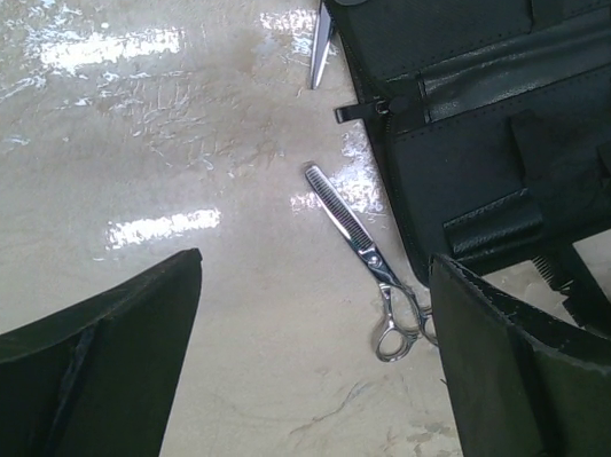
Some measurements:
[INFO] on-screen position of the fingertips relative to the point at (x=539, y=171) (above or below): below
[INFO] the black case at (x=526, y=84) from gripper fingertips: 6.7 inches
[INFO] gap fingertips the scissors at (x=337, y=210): 4.5 inches
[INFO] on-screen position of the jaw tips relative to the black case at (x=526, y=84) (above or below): below
